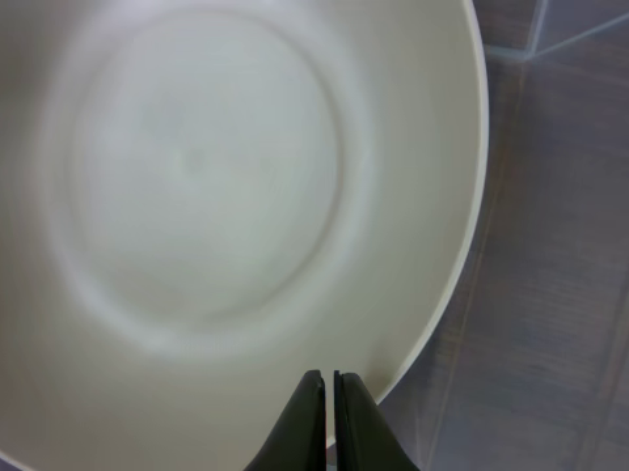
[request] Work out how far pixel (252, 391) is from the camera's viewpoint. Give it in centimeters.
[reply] It's about 15.2 cm away.
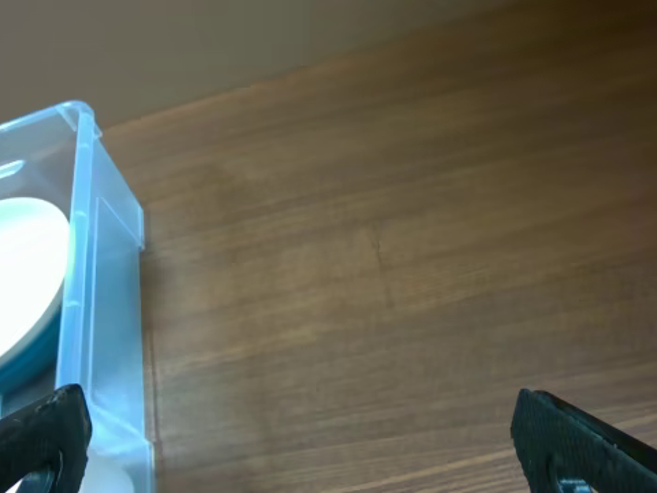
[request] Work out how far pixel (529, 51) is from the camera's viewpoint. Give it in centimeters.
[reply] It's about 54.1 cm away.
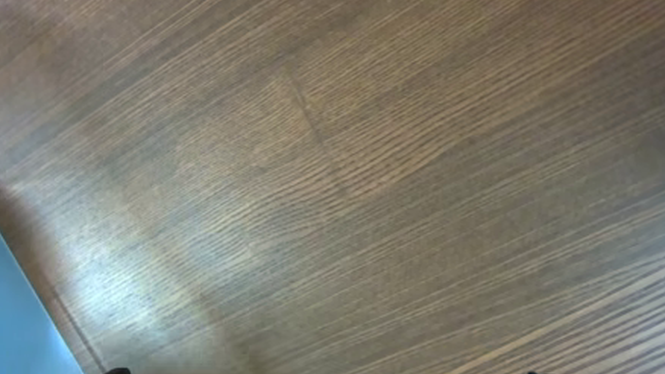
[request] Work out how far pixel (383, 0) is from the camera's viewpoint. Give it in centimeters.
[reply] It's about 30.9 cm away.
